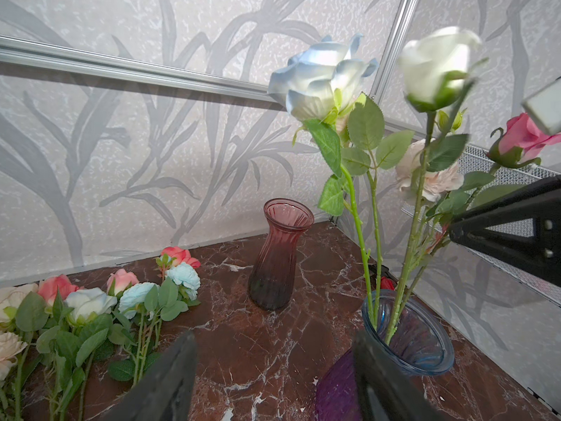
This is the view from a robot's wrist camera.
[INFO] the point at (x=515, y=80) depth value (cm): 52.3
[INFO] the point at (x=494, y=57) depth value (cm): 54.6
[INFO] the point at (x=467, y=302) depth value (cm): 63.6
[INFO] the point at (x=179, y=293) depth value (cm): 48.2
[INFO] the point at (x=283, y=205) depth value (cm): 48.9
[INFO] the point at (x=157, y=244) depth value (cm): 61.2
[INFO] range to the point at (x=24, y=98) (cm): 36.3
